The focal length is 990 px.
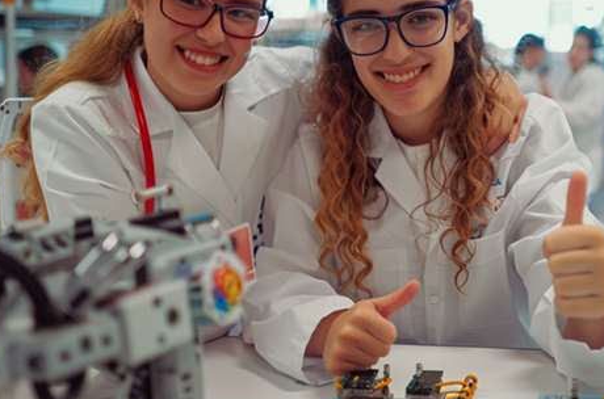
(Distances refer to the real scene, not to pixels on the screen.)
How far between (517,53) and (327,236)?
116cm

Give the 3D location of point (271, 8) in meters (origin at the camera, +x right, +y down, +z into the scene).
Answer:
(-0.05, -0.31, 1.61)

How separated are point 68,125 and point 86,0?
35.5ft

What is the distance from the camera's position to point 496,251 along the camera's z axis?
1.61 meters

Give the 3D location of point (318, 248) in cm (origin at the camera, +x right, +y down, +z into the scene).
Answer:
(3, 8, 162)

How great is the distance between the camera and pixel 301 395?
134 centimetres

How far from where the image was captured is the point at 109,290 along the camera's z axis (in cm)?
78

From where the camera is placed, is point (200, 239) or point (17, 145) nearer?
point (200, 239)

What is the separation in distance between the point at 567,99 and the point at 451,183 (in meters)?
5.21

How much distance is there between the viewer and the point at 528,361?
1439 millimetres

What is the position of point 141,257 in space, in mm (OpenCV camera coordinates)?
(-138, 50, 848)

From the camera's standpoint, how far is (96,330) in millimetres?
707

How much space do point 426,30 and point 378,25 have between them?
75 millimetres

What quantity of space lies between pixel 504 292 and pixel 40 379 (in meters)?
1.09

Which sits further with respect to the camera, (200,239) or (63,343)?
(200,239)

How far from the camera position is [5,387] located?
70 cm

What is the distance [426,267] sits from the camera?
5.39 feet

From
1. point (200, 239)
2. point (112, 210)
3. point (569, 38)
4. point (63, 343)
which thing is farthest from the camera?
point (569, 38)

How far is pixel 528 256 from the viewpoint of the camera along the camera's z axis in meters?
1.53

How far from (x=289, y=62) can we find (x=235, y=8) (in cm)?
34

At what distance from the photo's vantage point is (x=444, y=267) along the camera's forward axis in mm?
1640

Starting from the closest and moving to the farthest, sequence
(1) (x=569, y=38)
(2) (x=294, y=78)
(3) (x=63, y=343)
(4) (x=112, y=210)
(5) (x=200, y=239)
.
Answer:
(3) (x=63, y=343), (5) (x=200, y=239), (4) (x=112, y=210), (2) (x=294, y=78), (1) (x=569, y=38)

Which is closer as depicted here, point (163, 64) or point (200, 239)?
point (200, 239)
